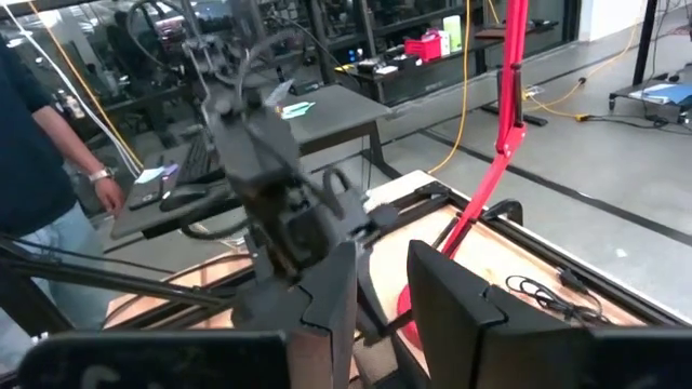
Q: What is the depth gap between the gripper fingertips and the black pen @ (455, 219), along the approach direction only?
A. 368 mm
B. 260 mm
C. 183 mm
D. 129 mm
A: A
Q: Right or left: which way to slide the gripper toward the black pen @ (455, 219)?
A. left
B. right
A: B
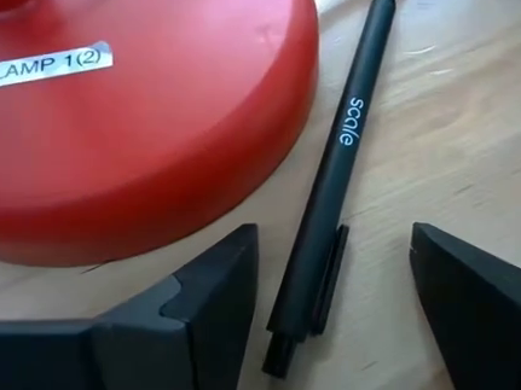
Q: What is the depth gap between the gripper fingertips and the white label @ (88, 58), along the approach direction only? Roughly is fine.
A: 13 mm
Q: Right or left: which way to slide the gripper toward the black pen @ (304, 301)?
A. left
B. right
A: A
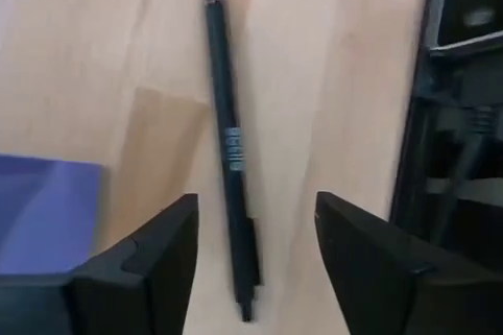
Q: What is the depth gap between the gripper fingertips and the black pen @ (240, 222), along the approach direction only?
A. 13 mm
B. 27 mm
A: B
